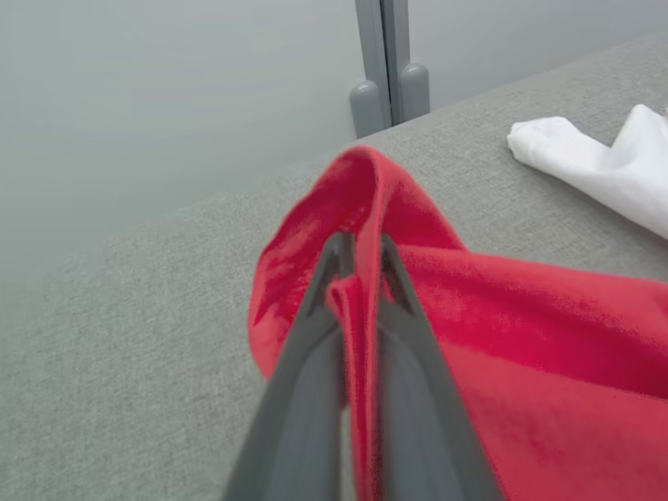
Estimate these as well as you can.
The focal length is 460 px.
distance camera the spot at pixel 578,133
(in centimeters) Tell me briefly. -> It's 22.2 centimeters away.
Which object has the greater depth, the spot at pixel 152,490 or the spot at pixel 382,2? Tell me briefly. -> The spot at pixel 382,2 lies farther out.
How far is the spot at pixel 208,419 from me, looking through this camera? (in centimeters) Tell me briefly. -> About 18.1 centimeters.
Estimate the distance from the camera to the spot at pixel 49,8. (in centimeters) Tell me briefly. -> 39.6 centimeters, roughly.
